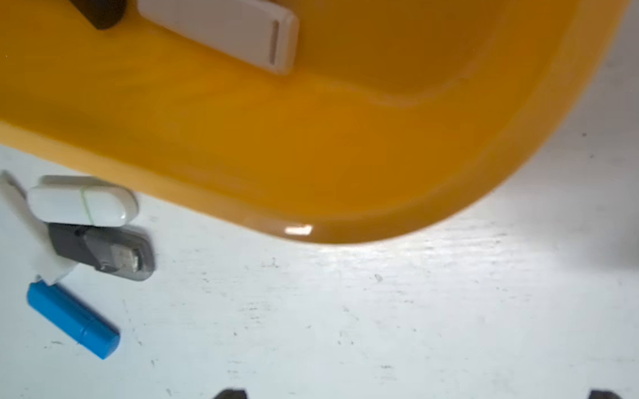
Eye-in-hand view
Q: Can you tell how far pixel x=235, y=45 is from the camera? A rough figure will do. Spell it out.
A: Thirteen centimetres.
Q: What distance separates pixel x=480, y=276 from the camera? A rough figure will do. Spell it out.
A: Thirteen centimetres.
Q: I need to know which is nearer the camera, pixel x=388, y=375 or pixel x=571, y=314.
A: Pixel x=571, y=314.
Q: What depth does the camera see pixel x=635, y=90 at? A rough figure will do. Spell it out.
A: Nine centimetres.
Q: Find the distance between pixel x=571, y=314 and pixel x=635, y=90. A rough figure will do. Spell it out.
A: Seven centimetres.
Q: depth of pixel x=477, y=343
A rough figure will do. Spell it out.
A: Fourteen centimetres.
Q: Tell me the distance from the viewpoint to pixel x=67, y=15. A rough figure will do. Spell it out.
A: Sixteen centimetres.
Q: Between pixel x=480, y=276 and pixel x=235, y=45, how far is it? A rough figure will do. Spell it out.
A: Eleven centimetres.
